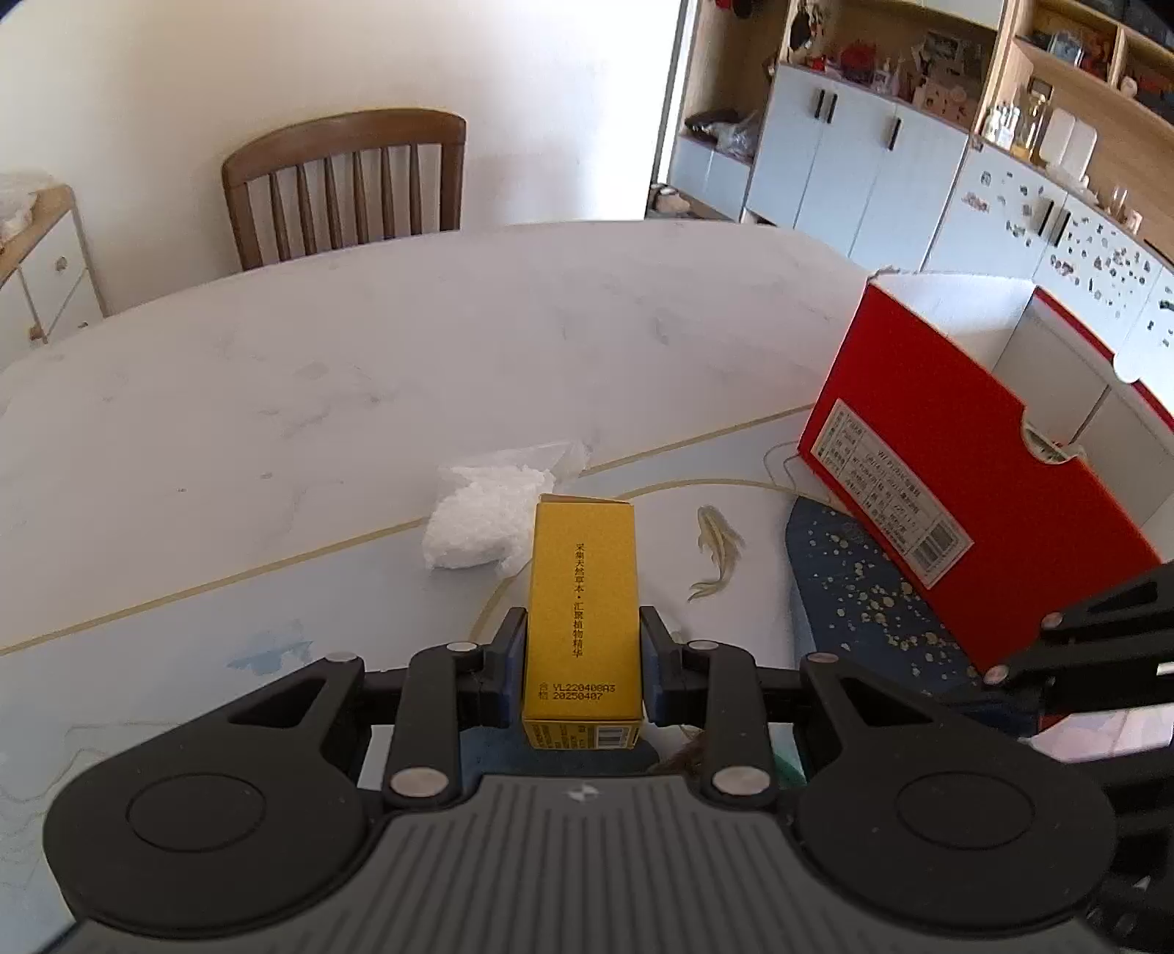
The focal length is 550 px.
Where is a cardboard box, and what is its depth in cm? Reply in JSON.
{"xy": [580, 697], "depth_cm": 12.4}
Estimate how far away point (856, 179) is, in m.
1.782
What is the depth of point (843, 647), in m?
0.210
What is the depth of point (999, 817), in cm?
4.1
